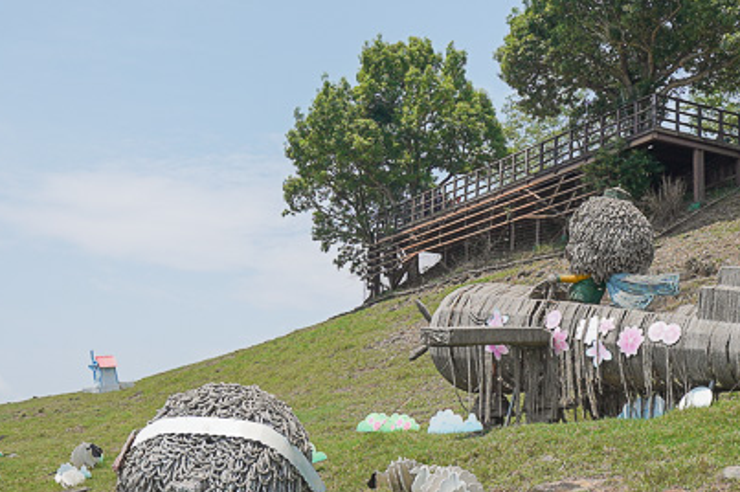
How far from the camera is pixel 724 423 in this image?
13695 mm

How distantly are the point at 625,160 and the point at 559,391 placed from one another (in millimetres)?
22512

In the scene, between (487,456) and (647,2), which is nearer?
(487,456)

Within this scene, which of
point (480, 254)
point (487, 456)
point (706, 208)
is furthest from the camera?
point (480, 254)

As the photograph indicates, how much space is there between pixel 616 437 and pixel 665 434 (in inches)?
26.1

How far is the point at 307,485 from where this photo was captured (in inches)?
350

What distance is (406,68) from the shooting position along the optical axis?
50982mm

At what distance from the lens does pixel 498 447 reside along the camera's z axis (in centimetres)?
1494

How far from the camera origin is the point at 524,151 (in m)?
42.9

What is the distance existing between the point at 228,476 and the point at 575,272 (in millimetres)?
11032

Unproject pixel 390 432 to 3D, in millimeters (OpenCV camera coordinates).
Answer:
(388, 3486, 19682)

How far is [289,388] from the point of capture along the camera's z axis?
32293 millimetres

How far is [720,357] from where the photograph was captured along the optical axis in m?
15.3

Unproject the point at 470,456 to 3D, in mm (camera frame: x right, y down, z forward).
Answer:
(1435, 2980, 14857)

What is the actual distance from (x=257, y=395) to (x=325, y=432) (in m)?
14.1

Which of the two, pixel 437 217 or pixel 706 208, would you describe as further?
pixel 437 217

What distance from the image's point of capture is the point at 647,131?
3761cm

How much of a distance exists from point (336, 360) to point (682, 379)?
19.3 m

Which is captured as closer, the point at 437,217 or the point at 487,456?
the point at 487,456

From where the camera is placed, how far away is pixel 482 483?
1346cm

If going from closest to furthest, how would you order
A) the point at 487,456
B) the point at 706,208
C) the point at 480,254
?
the point at 487,456 < the point at 706,208 < the point at 480,254

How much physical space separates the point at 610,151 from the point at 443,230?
932 cm

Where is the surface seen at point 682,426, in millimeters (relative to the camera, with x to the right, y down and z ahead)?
(4170, 2418, 13910)
